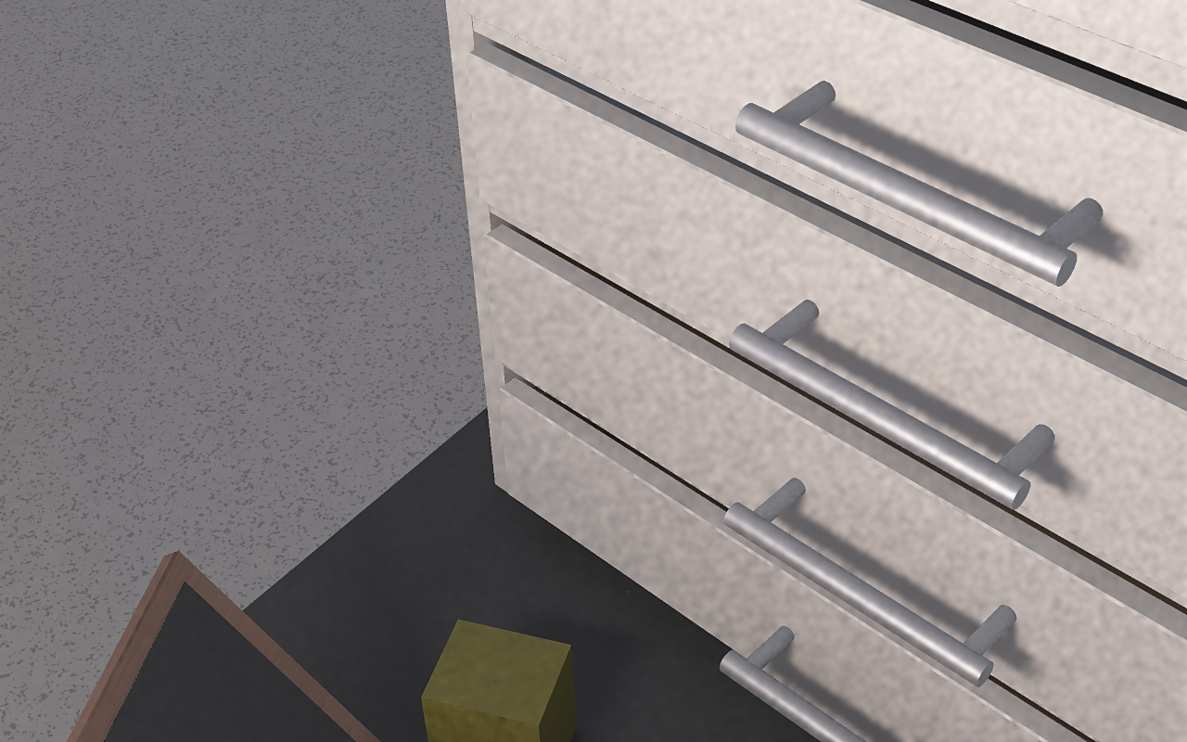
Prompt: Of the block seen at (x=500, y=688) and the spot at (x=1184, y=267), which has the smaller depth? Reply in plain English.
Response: Closer: the spot at (x=1184, y=267)

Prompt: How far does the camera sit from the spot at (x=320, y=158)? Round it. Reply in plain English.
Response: 105 in or so.

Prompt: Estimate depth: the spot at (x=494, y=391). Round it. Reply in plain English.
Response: Roughly 33 in.

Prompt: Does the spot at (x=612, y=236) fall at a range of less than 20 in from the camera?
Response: no

